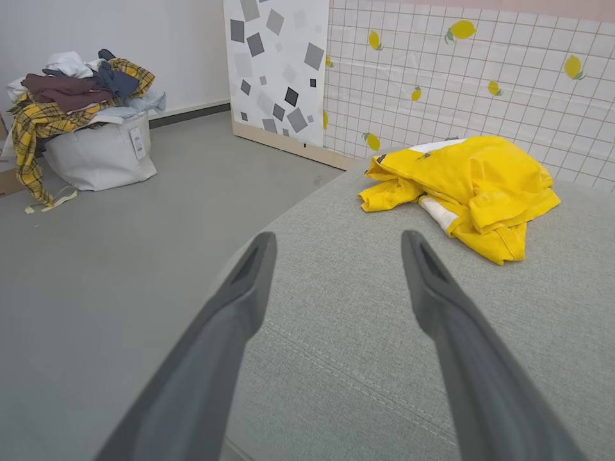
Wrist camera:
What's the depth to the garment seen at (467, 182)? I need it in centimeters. 33.0 centimeters
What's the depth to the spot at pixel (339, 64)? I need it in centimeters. 109.3 centimeters
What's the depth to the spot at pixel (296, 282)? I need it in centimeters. 30.4 centimeters
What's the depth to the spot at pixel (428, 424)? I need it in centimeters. 21.3 centimeters
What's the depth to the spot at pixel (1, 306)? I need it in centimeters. 73.8 centimeters
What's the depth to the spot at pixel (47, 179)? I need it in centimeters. 120.7 centimeters
